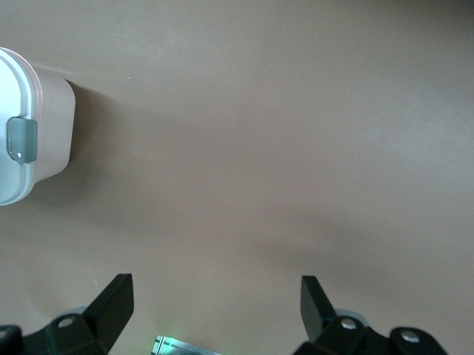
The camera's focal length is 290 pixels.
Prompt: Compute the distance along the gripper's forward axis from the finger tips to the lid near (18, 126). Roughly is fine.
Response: 26 centimetres from the fingertips.

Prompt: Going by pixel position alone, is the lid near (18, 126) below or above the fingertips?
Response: The lid near (18, 126) appears above the fingertips in the image.

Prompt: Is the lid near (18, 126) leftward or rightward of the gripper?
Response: Going by the photo, left.

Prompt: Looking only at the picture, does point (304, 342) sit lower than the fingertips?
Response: Yes.

